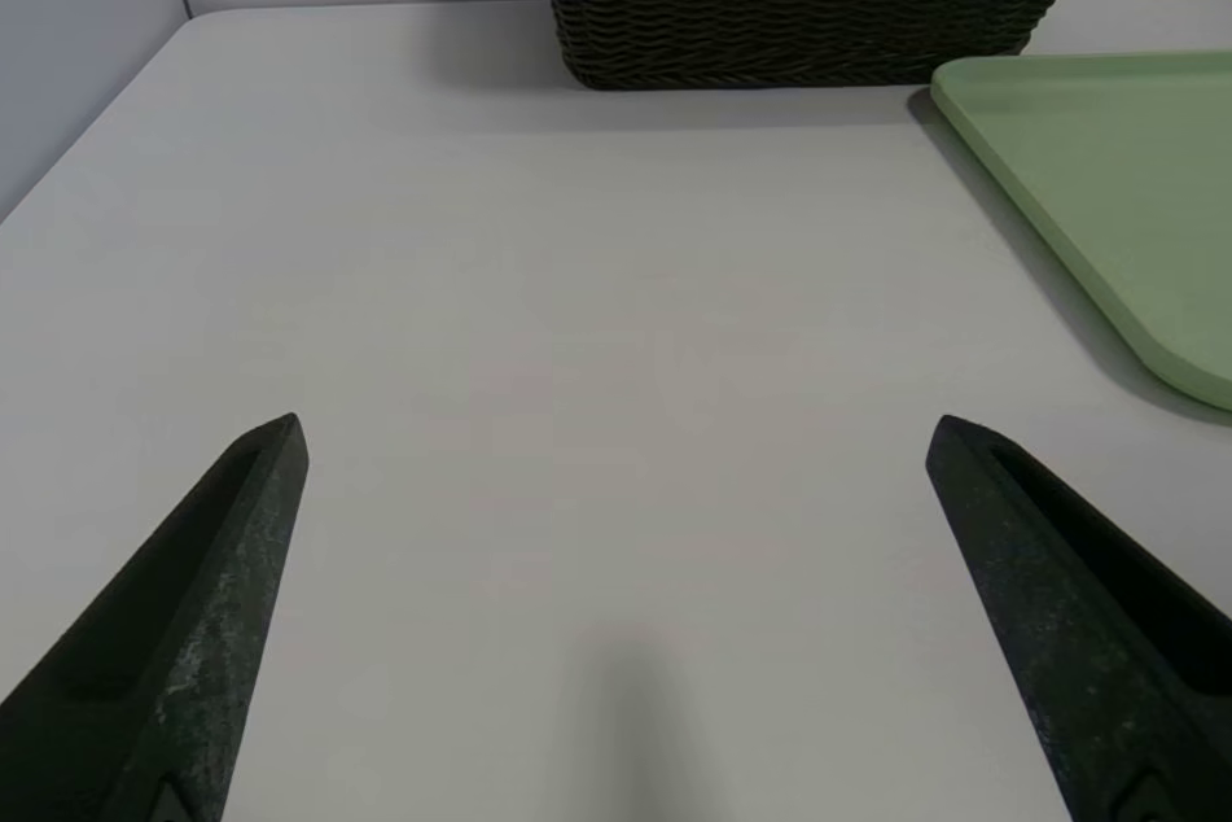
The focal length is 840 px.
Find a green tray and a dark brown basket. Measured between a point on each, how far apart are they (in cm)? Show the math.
Green tray: pixel (1188, 164), depth ≈ 36.0 cm
Dark brown basket: pixel (640, 43), depth ≈ 41.1 cm
Offset in the image plane ≈ 24.5 cm
Depth offset = 41.1 - 36.0 = 5.1 cm
Distance = √(offset in the image plane² + depth offset²) = √(24.5² + 5.1²) = 25.0 cm
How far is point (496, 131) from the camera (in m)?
0.408
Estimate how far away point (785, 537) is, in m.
0.226
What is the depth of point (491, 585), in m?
0.219
